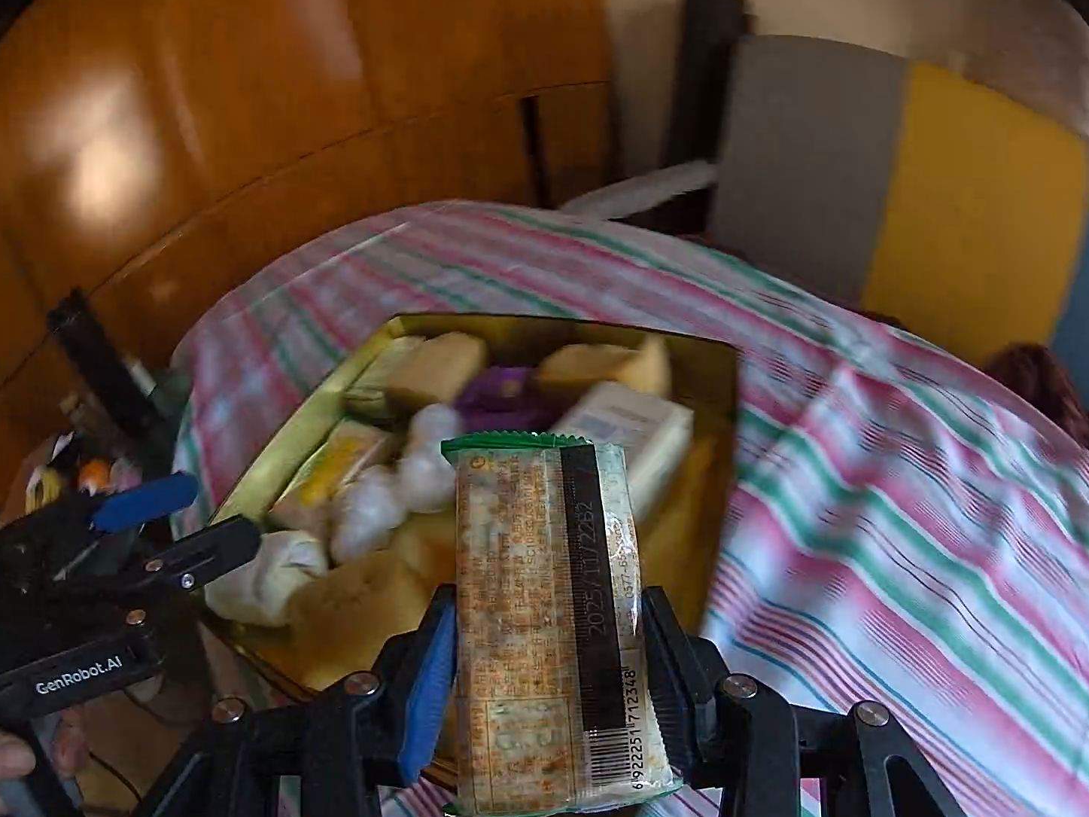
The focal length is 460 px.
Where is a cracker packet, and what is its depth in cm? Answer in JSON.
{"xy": [557, 730], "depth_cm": 9.4}
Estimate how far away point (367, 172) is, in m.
0.775
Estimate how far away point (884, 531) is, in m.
0.224
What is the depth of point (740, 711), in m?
0.070
